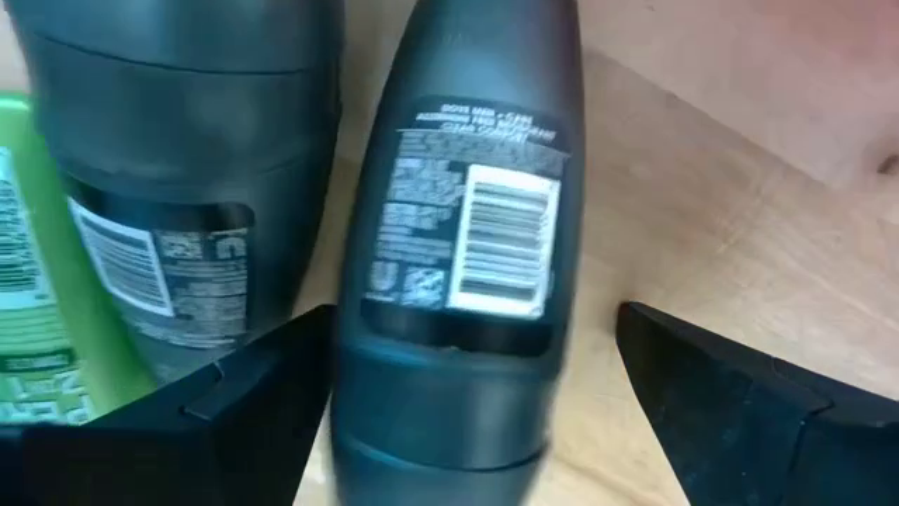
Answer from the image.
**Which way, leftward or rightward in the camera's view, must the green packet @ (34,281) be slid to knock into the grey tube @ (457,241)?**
Rightward

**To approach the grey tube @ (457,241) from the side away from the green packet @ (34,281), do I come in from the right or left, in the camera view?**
Right

